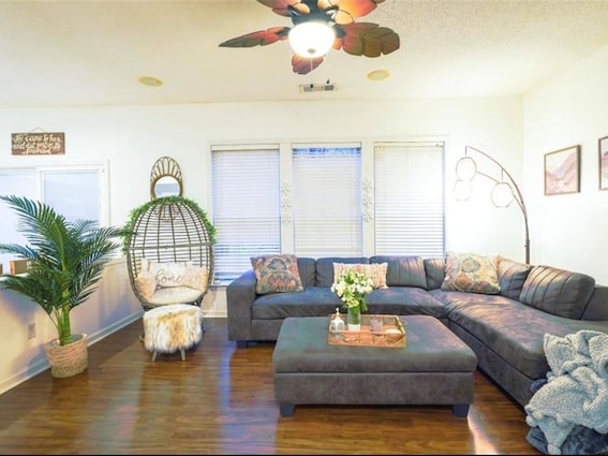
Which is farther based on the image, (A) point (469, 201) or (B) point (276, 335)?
(A) point (469, 201)

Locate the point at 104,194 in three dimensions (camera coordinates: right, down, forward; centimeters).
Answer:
(-275, -46, 407)

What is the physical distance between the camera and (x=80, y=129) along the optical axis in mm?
4006

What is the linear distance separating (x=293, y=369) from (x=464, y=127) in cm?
365

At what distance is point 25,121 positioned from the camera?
4.02 metres

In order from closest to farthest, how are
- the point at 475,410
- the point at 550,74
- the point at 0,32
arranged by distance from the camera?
the point at 475,410, the point at 0,32, the point at 550,74

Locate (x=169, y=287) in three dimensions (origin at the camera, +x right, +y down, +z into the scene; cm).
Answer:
(-155, 68, 340)

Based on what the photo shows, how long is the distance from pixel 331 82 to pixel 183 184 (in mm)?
2331

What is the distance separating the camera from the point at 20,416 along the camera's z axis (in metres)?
1.99

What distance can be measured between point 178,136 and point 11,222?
9.00 ft

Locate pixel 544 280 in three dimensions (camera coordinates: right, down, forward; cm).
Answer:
(220, 48, 261)

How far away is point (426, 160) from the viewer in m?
3.84

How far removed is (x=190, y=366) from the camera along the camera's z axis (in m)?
2.62

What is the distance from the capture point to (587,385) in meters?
1.52

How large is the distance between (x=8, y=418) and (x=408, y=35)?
13.4ft

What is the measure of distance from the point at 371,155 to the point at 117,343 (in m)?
3.69

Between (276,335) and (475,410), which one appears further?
(276,335)

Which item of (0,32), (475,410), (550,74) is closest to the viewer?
(475,410)

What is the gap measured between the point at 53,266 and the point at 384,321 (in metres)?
2.74

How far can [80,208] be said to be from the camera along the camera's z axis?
4167 mm

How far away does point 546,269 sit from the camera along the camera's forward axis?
2710mm

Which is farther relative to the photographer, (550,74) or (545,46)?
(550,74)

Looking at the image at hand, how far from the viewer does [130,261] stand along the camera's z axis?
337 centimetres
